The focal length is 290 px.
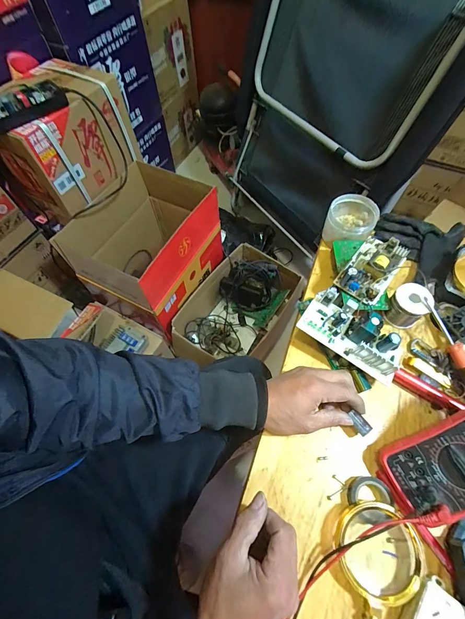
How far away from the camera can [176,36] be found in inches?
43.22

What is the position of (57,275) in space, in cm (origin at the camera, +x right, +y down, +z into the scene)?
(-61.5, -11.8, 102.8)

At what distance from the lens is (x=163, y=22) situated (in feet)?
3.410

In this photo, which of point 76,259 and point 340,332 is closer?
point 340,332

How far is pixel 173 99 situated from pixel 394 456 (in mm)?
1485

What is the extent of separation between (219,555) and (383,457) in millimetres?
217

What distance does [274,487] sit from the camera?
371 mm

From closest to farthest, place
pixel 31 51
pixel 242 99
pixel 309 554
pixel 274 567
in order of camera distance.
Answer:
pixel 274 567 → pixel 309 554 → pixel 31 51 → pixel 242 99

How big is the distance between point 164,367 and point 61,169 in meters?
0.637

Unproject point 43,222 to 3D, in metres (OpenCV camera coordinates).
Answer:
(-0.576, -0.267, 0.893)

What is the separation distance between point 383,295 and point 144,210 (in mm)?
785

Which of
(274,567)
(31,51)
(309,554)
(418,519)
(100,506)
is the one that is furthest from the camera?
(31,51)

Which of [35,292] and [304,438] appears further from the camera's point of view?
[35,292]

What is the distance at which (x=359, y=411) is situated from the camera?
378mm

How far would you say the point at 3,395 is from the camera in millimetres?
247

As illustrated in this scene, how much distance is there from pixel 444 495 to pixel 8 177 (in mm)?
1092

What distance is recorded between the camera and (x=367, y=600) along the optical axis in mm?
304

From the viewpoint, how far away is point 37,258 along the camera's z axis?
91.9 centimetres

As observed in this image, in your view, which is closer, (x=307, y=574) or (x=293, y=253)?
(x=307, y=574)

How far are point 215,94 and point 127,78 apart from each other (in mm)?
382

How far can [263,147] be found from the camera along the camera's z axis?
0.990m

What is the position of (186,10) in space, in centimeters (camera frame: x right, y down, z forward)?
(-16.8, -110.1, 107.6)

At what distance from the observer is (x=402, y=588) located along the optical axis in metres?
0.307
